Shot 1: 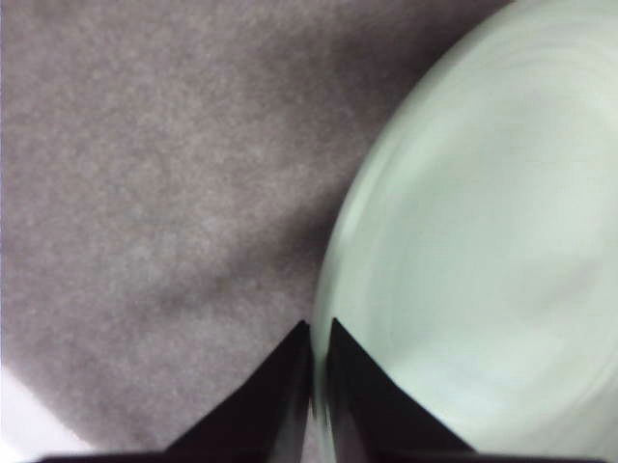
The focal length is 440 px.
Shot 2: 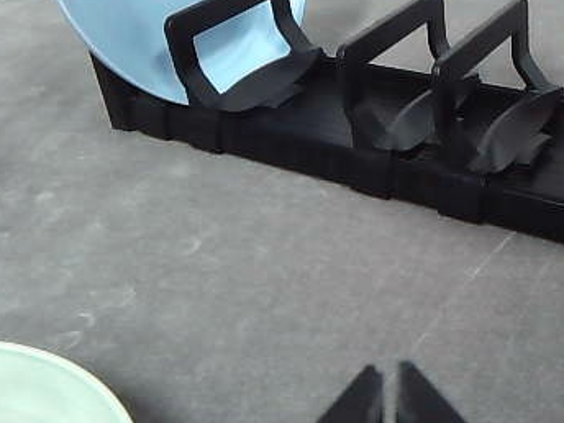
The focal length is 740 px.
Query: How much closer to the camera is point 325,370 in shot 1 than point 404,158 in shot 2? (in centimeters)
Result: 26.4 cm
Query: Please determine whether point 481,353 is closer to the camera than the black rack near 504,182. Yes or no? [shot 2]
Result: Yes
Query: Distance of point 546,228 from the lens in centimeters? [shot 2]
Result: 33.5 cm
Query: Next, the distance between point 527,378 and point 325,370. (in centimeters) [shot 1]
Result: 10.6 cm
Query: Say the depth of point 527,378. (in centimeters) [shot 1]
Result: 17.2 cm
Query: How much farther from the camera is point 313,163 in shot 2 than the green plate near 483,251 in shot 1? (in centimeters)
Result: 25.5 cm
